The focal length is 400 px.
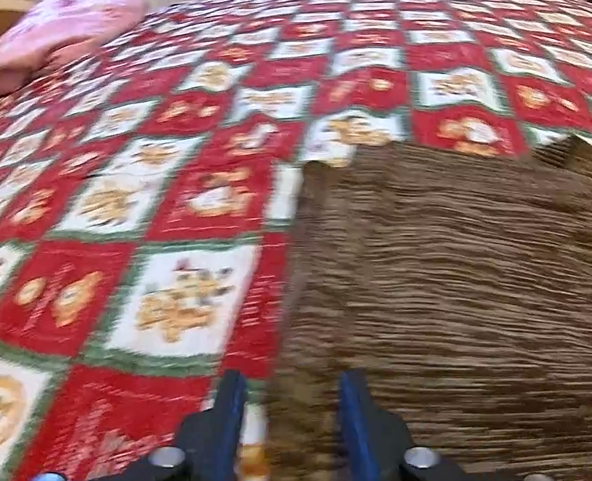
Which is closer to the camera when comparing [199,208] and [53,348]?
[53,348]

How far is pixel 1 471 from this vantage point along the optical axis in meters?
0.13

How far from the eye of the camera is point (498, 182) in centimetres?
21.7

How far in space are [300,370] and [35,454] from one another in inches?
5.43

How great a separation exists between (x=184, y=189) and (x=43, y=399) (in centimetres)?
18.0

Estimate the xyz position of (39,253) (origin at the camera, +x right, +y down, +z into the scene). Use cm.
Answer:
(-19.3, 0.6, 25.7)

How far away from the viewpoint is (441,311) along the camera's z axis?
15.4 cm

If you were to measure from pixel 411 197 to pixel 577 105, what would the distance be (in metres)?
0.26

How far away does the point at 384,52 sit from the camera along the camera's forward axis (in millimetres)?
433

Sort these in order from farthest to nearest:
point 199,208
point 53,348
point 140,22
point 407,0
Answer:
point 140,22, point 407,0, point 199,208, point 53,348

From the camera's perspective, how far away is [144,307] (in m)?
0.21

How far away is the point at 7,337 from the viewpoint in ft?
0.65

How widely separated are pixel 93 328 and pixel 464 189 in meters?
0.23

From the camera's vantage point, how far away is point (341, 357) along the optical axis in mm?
144

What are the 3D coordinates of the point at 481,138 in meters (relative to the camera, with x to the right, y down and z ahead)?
(0.136, -0.077, 0.267)

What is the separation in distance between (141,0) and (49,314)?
1.33 meters

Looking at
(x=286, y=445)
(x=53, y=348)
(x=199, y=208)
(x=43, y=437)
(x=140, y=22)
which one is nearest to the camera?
(x=286, y=445)

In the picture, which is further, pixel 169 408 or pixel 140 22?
pixel 140 22

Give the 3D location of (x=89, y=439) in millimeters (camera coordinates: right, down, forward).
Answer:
(-95, 89, 149)

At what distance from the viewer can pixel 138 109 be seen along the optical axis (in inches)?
17.27

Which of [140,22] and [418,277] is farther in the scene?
[140,22]

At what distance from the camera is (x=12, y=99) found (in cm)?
74.2

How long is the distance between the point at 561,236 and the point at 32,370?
0.30 metres
